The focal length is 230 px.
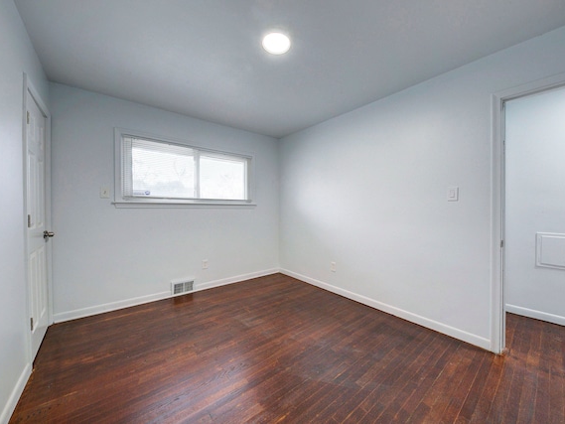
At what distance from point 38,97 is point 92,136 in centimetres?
65

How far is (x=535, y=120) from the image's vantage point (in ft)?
7.78

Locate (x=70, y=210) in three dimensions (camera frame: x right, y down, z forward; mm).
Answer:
(-2207, -23, 2450)

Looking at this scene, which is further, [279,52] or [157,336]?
[157,336]

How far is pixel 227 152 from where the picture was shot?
3.56m

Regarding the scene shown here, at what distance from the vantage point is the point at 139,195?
9.42 ft

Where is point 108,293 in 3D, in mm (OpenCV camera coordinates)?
(-1961, 918, 2651)

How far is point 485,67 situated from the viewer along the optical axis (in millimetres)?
1859

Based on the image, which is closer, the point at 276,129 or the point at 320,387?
the point at 320,387

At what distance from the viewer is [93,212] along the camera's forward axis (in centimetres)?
257

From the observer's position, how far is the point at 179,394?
148cm

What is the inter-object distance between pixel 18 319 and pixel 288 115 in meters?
3.12

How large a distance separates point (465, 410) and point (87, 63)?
3768 mm

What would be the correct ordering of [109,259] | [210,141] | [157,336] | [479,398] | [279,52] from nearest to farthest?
[479,398] < [279,52] < [157,336] < [109,259] < [210,141]

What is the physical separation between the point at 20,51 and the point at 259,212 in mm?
2930

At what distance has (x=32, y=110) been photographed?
1.86 m

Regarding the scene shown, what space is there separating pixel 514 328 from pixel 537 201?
134 centimetres

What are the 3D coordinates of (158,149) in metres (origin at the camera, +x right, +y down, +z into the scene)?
(-1.60, -0.81, 3.01)

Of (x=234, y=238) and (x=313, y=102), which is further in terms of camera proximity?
(x=234, y=238)

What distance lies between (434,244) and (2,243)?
316 cm

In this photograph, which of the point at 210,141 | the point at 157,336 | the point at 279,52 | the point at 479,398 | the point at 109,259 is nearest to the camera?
the point at 479,398

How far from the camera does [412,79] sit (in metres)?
2.22

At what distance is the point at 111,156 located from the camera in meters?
2.66
